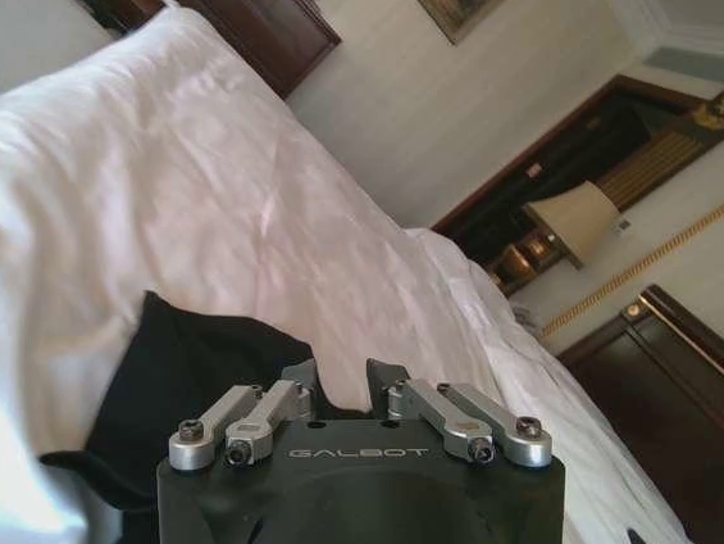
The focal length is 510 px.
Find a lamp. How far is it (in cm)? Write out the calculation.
Pixel: (577, 216)
Edges: (554, 235), (601, 192)
Size in pixels = sqrt((601 - 554)^2 + (235 - 192)^2) = 64 px
Real size ≈ 31.8 cm
Depth = focal length * real size / size in pixels = 510 * 31.8 / 64 = 253.4 cm
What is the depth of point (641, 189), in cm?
262.3
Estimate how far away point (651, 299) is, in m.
2.14
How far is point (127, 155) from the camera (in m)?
0.55
